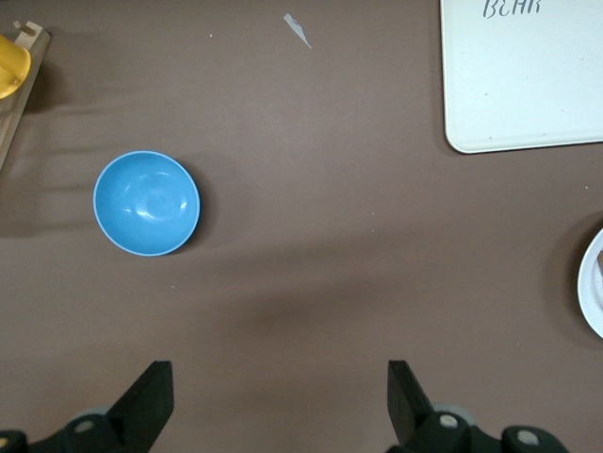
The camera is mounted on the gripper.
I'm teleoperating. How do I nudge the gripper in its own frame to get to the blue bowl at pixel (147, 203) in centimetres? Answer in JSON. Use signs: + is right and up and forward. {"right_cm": -21, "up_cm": 7, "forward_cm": 34}
